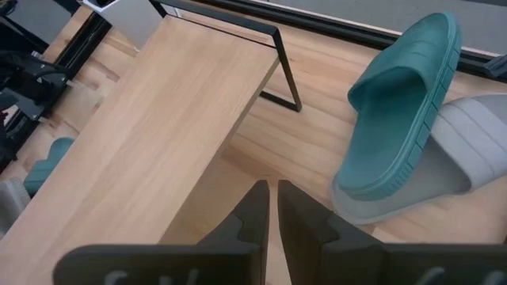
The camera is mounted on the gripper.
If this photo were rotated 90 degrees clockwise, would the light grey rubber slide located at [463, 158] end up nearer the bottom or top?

Bottom

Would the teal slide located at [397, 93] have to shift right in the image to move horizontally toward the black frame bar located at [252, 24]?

No

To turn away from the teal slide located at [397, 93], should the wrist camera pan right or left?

Left

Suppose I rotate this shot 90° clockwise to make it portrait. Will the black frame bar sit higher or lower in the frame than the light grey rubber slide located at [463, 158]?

Higher

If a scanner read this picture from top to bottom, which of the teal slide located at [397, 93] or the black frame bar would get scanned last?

The teal slide

